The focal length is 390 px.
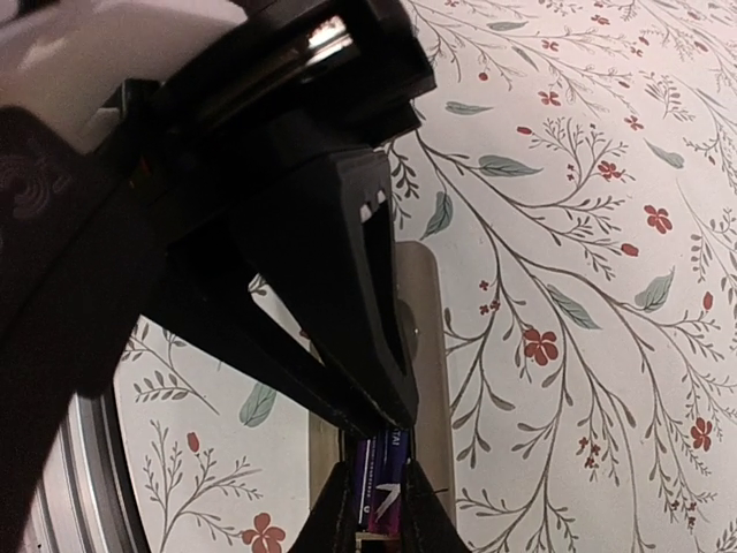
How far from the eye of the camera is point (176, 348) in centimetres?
16.1

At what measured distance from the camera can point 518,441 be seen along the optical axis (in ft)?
0.424

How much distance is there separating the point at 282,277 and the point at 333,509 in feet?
0.155

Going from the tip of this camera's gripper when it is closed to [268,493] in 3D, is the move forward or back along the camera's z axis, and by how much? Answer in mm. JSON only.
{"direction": "forward", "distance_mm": 38}

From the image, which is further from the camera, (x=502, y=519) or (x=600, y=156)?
(x=600, y=156)

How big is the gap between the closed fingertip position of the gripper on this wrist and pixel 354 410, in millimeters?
19

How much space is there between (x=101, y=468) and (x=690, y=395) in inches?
10.71

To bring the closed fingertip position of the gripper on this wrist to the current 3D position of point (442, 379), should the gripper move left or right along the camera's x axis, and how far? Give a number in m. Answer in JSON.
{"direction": "right", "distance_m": 0.024}

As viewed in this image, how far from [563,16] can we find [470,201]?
0.209 meters

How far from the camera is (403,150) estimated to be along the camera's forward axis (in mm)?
192

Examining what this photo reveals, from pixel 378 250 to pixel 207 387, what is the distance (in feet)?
0.320

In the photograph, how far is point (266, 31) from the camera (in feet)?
0.177

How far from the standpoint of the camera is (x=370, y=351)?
8.4 cm

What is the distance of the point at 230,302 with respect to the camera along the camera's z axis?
81mm

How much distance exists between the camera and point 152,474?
0.452ft

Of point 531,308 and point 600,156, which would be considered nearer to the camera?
point 531,308

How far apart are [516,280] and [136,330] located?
177 millimetres

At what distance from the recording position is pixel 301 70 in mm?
60

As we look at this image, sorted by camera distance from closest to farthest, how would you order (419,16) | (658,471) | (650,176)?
1. (658,471)
2. (650,176)
3. (419,16)

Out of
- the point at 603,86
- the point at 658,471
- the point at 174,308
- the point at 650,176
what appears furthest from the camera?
the point at 603,86

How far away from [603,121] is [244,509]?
264 mm

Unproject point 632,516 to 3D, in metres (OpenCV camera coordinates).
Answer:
(0.102, 0.094, 0.108)

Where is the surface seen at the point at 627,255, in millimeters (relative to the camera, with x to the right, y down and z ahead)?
(118, -9, 153)

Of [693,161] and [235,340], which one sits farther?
[693,161]

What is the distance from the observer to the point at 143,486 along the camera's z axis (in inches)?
5.33

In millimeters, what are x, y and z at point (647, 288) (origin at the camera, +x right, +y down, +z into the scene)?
(124, 7, 145)

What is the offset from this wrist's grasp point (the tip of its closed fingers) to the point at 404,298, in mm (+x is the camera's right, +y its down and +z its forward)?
(11, -43, 45)
